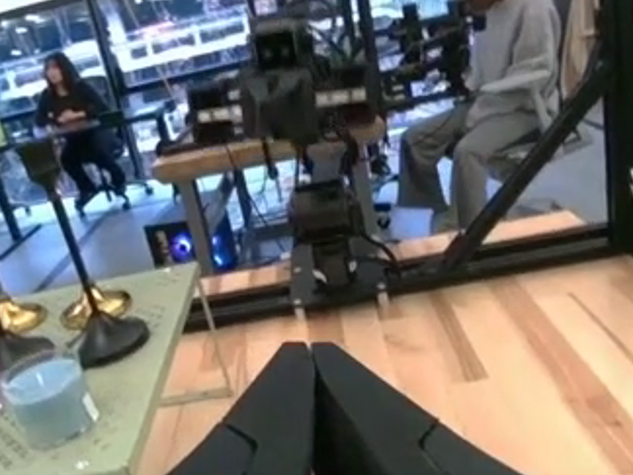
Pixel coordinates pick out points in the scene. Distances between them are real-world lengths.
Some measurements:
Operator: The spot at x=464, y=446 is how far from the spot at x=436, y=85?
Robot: 219.8 centimetres
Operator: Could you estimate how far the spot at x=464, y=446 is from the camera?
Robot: 7.0 centimetres
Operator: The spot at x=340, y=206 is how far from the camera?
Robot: 79.6 centimetres
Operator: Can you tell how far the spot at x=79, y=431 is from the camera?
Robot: 37.9 centimetres
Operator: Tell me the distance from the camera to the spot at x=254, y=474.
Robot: 6.1 centimetres
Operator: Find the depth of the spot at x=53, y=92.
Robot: 421.7 centimetres
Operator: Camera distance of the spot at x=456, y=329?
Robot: 73.0 centimetres
